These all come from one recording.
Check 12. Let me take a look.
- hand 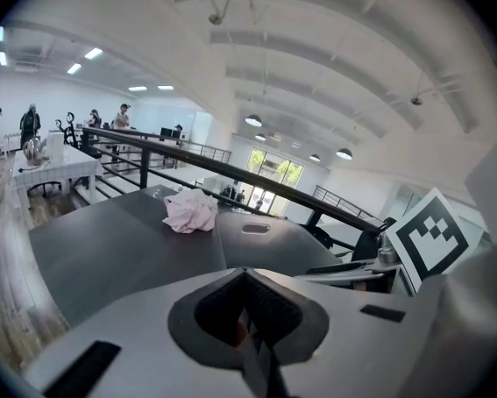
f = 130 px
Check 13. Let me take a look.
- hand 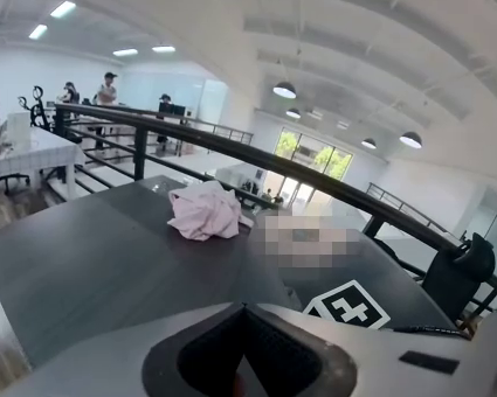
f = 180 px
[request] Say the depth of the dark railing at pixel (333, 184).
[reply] 0.79 m
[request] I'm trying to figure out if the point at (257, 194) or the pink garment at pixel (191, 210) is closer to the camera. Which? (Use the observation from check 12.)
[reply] The pink garment at pixel (191, 210)
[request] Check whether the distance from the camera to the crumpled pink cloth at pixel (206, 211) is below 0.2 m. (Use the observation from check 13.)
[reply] No
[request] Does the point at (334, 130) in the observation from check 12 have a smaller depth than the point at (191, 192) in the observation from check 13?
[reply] No
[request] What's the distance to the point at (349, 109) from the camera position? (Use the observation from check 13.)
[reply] 5.48 m
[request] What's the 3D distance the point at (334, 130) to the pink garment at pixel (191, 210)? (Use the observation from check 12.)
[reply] 6.25 m
